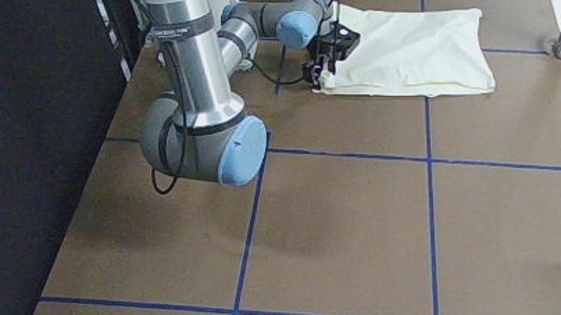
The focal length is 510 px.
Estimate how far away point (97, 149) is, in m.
1.272
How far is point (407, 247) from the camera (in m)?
1.102
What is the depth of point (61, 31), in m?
1.115
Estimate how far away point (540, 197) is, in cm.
117.8
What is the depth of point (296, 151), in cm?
125.1
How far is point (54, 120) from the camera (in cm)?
112.4
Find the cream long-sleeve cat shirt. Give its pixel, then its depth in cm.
(399, 50), 145.0 cm
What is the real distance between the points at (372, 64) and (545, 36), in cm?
52.1
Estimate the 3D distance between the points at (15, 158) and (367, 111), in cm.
78.6
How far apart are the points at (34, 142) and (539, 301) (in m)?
1.075
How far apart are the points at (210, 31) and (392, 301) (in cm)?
62.7
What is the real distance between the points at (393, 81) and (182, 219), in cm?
64.9
